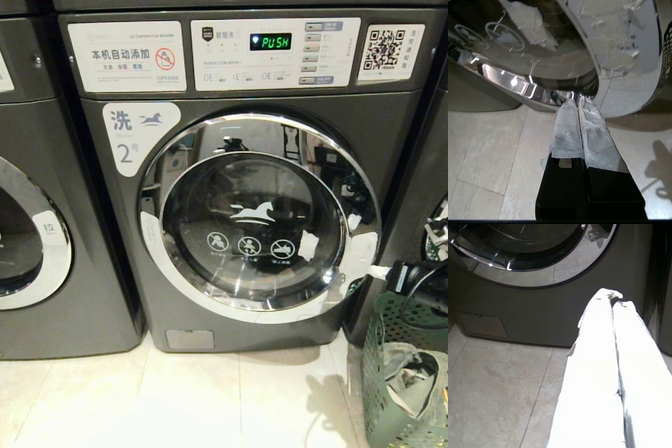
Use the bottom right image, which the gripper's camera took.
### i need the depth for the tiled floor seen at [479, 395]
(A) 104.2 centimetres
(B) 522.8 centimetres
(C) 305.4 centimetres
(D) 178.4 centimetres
A

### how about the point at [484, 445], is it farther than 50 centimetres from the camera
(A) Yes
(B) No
A

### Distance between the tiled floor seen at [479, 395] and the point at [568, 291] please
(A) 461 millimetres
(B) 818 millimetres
A

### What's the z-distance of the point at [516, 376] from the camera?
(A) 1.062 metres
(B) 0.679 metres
A

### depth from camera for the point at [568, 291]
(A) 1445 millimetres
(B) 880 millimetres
B

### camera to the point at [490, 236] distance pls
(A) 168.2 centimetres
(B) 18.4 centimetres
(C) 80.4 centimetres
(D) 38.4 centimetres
C

